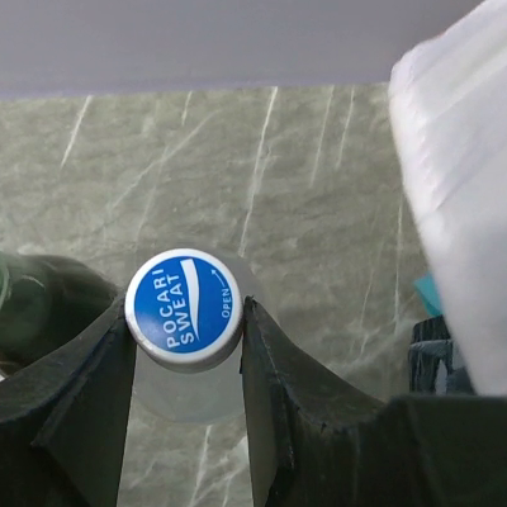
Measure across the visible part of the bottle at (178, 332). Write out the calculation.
Physical size ≈ 2.9 cm
Opposite edges: (126, 321), (239, 346)
Size in pixels = √((239 - 126)² + (346 - 321)²) = 116 px
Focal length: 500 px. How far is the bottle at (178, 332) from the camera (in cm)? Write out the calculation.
Distance = focal length · physical size / size in pixels = 500 · 2.9 / 116 = 12.5 cm
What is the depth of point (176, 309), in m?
0.123
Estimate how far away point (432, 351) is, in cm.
29.1
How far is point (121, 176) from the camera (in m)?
0.382
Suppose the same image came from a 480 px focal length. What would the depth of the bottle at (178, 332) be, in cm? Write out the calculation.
Distance = focal length · physical size / size in pixels = 480 · 2.9 / 116 = 12.0 cm
